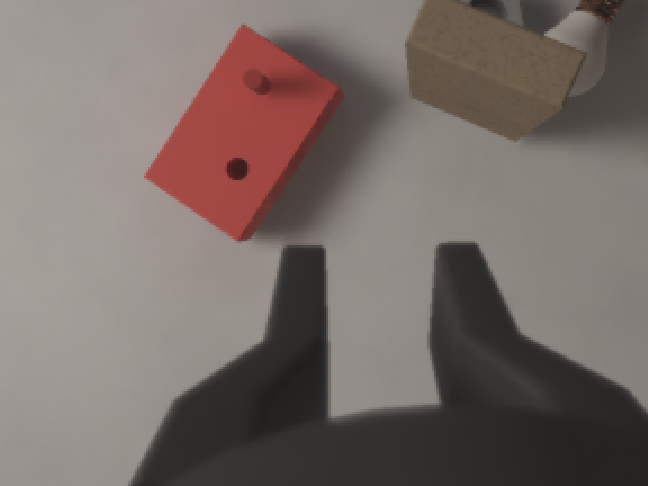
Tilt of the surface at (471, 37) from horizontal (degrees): 0
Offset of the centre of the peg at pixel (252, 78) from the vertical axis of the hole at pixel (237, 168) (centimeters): 3
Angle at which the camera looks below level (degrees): 83
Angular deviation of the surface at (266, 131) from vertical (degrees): 90
